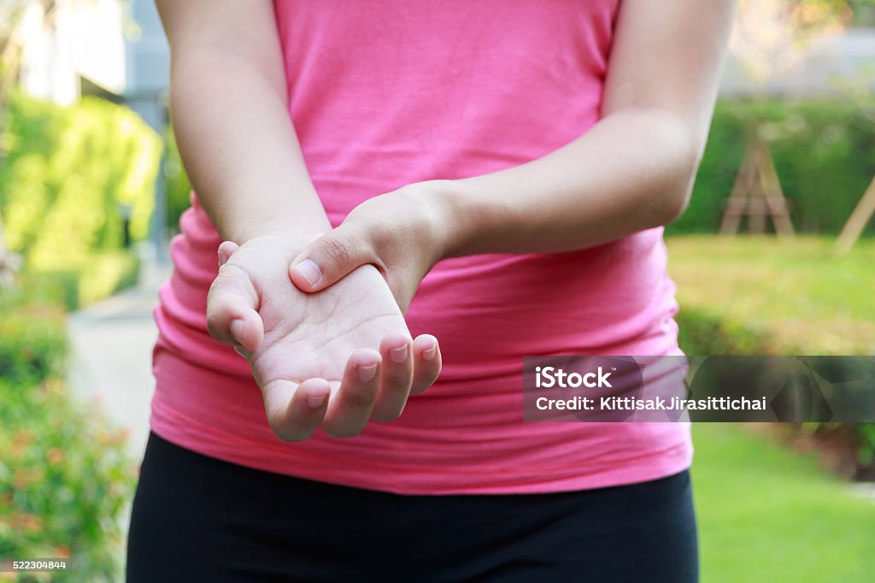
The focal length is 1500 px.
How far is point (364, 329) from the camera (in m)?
0.81
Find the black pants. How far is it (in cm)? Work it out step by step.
Location: (398, 531)
Opposite edges: (132, 521), (695, 539)
Apparent size = sqrt((695 - 132)^2 + (539 - 521)^2) = 563 px
True size: about 35.0 cm
Depth = focal length * true size / apparent size = 1500 * 35.0 / 563 = 93.3 cm
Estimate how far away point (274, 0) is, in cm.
100.8
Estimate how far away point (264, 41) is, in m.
0.99
